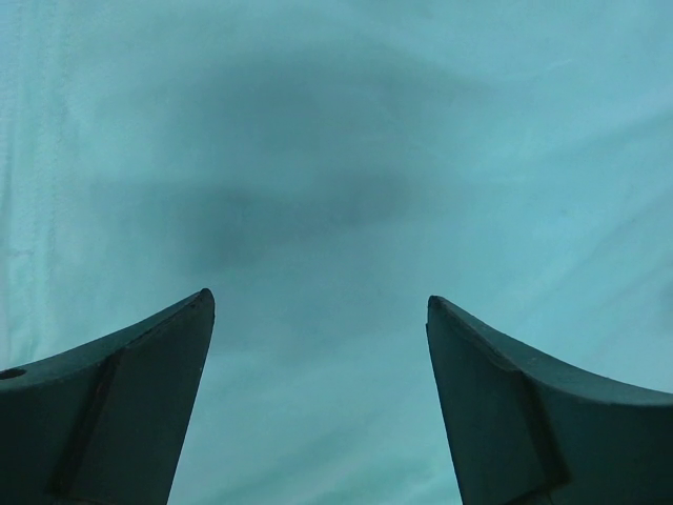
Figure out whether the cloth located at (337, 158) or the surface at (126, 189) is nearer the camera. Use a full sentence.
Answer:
Comparing the surface at (126, 189) and the cloth located at (337, 158), the smaller distance from the camera belongs to the surface at (126, 189).
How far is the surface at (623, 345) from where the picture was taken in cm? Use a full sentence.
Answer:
Looking through the camera, the surface at (623, 345) is about 34.4 centimeters away.
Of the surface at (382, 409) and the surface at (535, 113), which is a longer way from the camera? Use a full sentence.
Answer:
Seen from the camera, of the surface at (382, 409) and the surface at (535, 113) the further one is the surface at (382, 409).
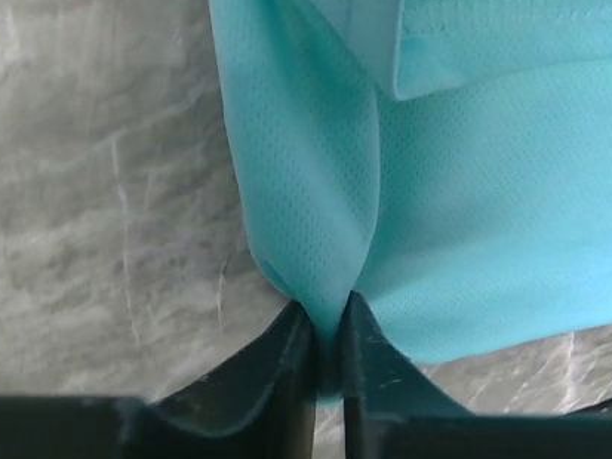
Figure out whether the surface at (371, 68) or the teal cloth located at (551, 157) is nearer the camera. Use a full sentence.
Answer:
Comparing the teal cloth located at (551, 157) and the surface at (371, 68), the smaller distance from the camera belongs to the surface at (371, 68).
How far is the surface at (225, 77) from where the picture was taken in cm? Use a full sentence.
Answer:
Looking through the camera, the surface at (225, 77) is about 11.6 centimeters away.
